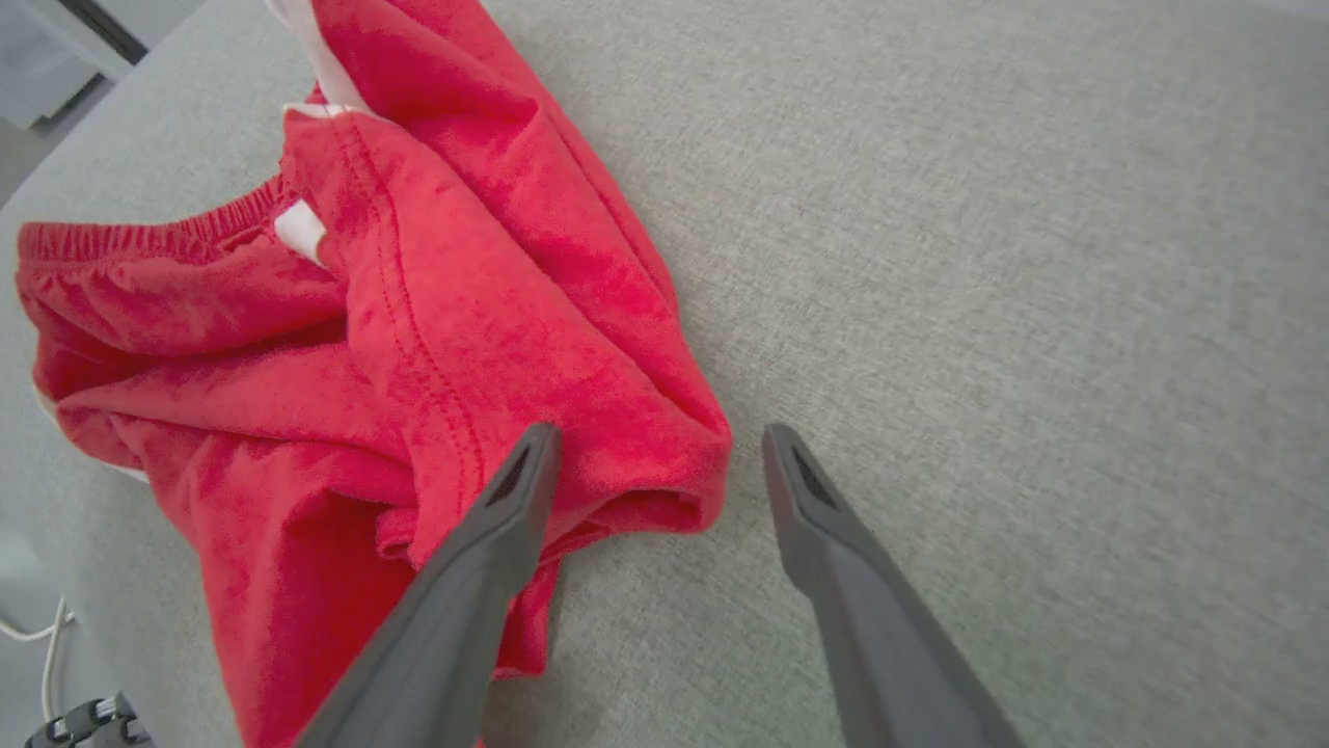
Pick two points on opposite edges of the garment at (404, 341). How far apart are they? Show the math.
Actual span ≈ 16.7 cm
Opposite edges: (153, 489), (630, 209)
Span in pixels = sqrt((630 - 153)^2 + (489 - 209)^2) = 553 px
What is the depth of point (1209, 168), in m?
0.154
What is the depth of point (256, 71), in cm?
25.0
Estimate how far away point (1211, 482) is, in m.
0.117
